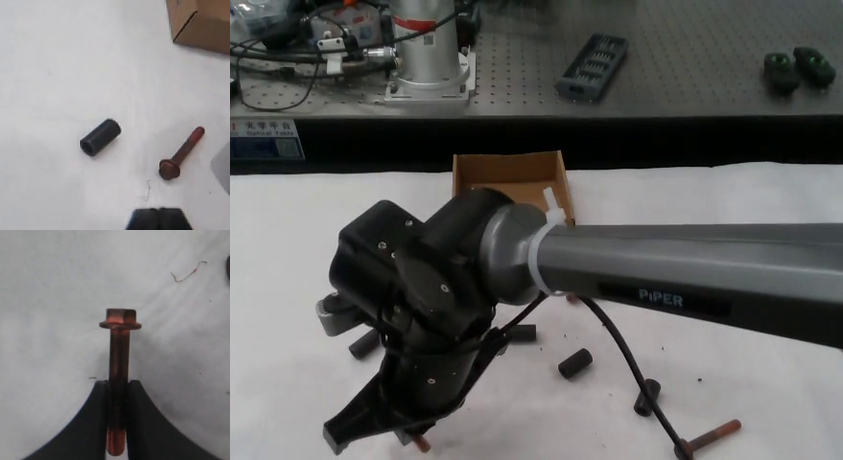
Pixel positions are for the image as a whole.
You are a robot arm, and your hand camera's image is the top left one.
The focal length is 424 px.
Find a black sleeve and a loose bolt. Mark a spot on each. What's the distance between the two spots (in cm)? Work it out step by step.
Black sleeve: at (102, 136), depth ~ 35.2 cm
Loose bolt: at (183, 153), depth ~ 38.5 cm
Gap across the image ~ 7.1 cm
Depth gap = 38.5 - 35.2 = 3.3 cm
Total distance = sqrt(gap across the image**2 + depth gap**2) = sqrt(7.1**2 + 3.3**2) = 7.8 cm
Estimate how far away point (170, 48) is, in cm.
46.0
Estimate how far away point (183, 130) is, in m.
0.411
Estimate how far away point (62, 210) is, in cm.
32.2
